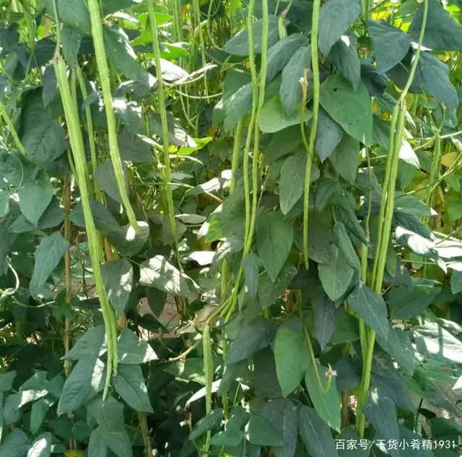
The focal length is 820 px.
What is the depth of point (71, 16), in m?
1.19
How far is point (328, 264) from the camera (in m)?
1.32
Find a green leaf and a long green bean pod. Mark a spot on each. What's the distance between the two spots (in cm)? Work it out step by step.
Green leaf: pixel (290, 355), depth ≈ 134.6 cm
Long green bean pod: pixel (88, 211), depth ≈ 130.4 cm
Difference in the image plane ≈ 39.9 cm
Depth difference = 134.6 − 130.4 = 4.2 cm
Total distance = √(difference in the image plane² + depth difference²) = √(39.9² + 4.2²) = 40.1 cm
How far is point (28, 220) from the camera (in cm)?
143.6
